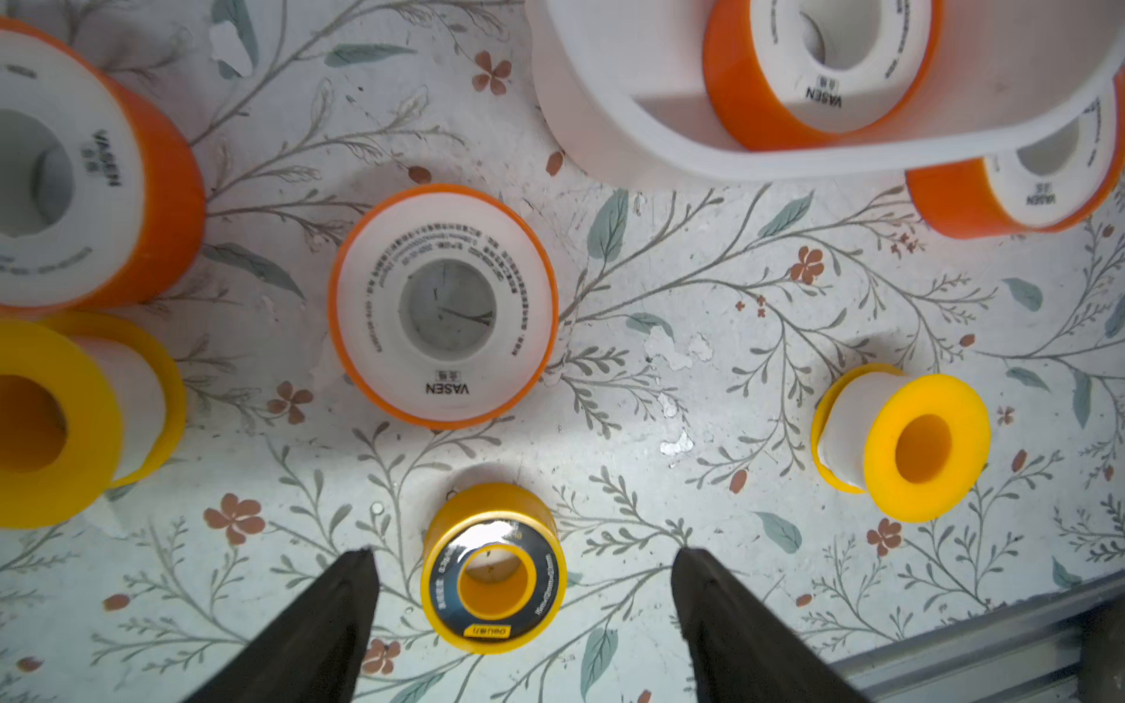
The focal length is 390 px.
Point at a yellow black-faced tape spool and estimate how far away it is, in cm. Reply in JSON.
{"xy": [490, 616], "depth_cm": 14.5}
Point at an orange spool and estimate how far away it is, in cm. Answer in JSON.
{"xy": [806, 81], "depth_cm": 13.1}
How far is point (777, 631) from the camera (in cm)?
6.6
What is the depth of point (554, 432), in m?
0.159
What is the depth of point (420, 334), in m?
0.147
